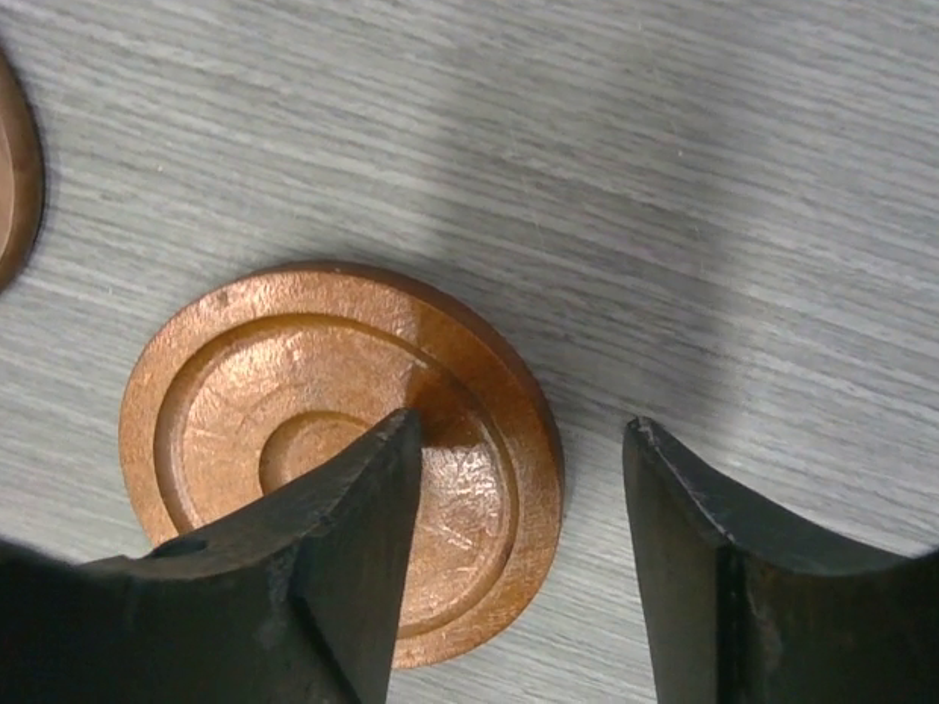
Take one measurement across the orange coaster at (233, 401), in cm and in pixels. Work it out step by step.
Physical size: about 10.5 cm
Edge pixels: (149, 342), (556, 549)
Size in pixels = sqrt((556 - 149)^2 + (549 - 342)^2) = 457 px
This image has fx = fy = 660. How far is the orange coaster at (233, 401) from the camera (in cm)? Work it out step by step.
Distance = focal length * physical size / size in pixels = 660 * 10.5 / 457 = 15.2 cm
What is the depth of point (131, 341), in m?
0.161
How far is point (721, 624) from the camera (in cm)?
7.3
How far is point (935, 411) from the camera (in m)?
0.144
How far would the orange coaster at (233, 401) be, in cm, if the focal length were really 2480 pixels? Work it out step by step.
Distance = focal length * physical size / size in pixels = 2480 * 10.5 / 457 = 57.0 cm
